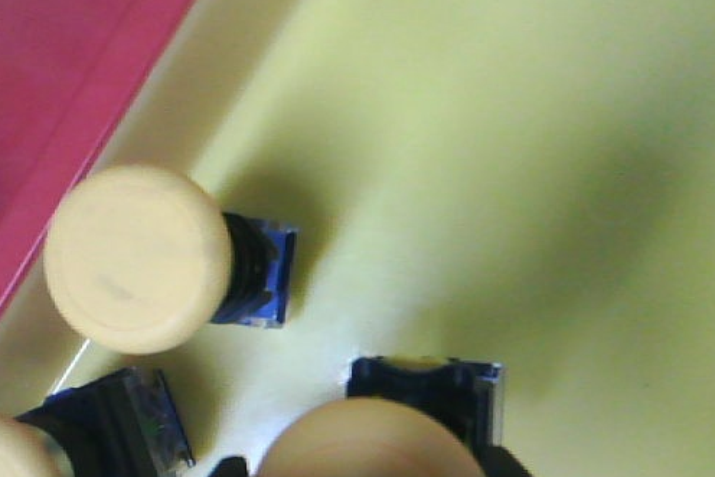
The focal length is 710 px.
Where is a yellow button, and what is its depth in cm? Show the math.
Location: (137, 255)
Edges: (51, 228), (226, 290)
Size in pixels = sqrt((226 - 51)**2 + (290 - 228)**2) = 186 px
Physical size ~ 3.8 cm
Depth = focal length * physical size / size in pixels = 710 * 3.8 / 186 = 14.5 cm
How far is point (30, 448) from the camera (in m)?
0.15
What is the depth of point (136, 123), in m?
0.20
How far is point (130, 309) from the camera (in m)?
0.14
